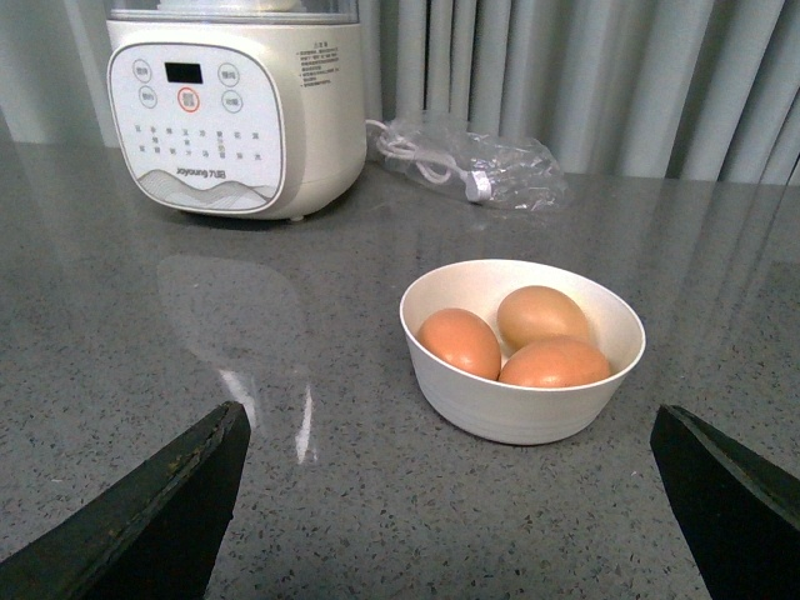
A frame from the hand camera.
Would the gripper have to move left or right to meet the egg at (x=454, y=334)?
Right.
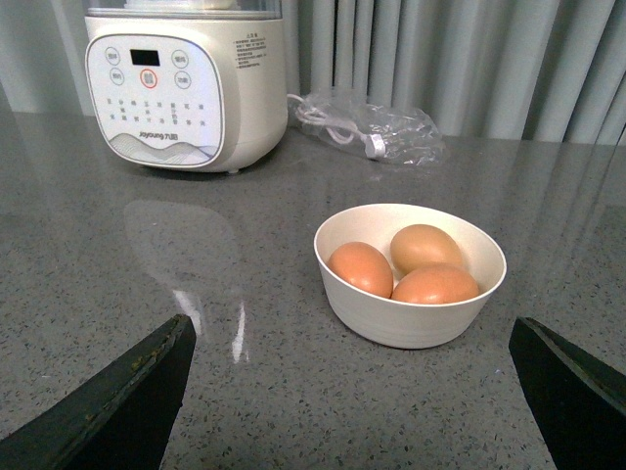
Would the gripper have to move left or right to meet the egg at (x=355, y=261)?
Right.
